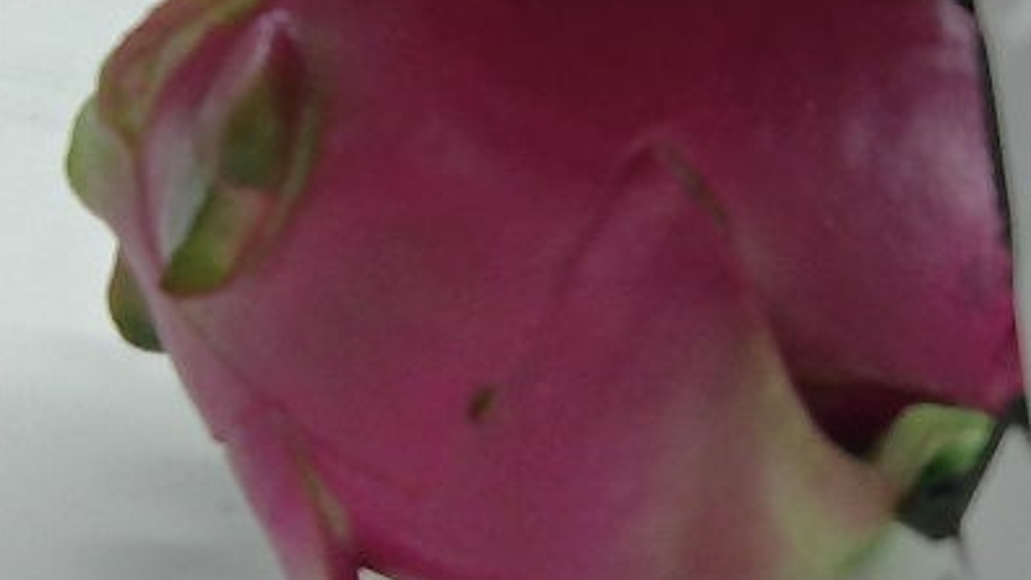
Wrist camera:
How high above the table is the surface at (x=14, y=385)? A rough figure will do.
0.00 m
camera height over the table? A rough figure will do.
0.16 m
